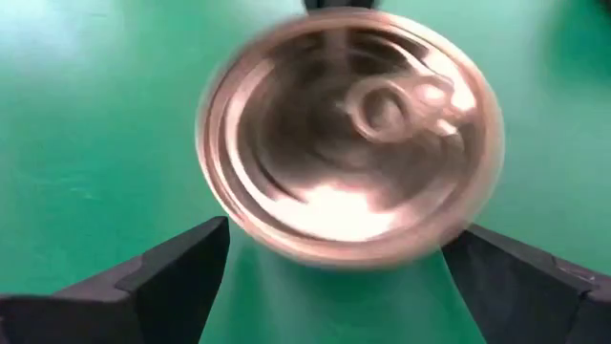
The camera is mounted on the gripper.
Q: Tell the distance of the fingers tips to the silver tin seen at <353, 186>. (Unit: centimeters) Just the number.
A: 2.5
